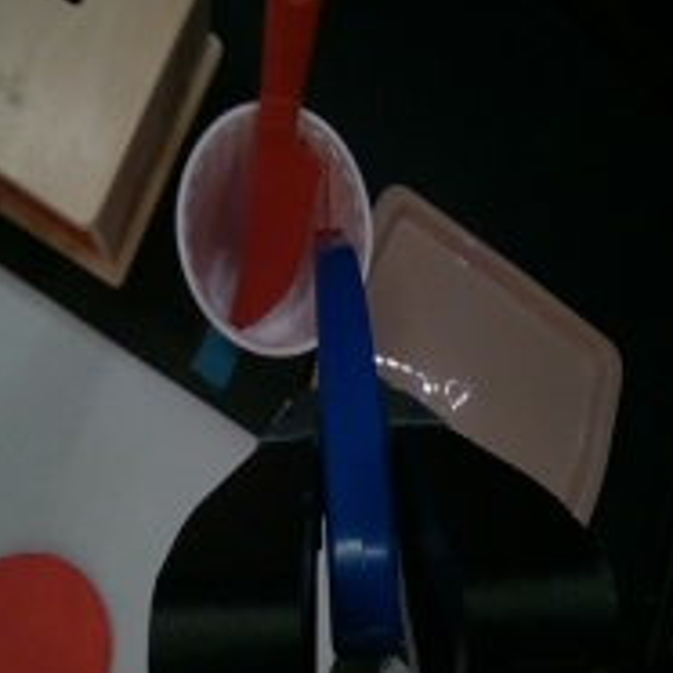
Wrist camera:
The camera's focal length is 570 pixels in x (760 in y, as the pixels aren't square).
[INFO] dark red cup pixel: dark red cup not visible
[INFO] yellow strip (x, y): not found
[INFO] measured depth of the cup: 327 mm
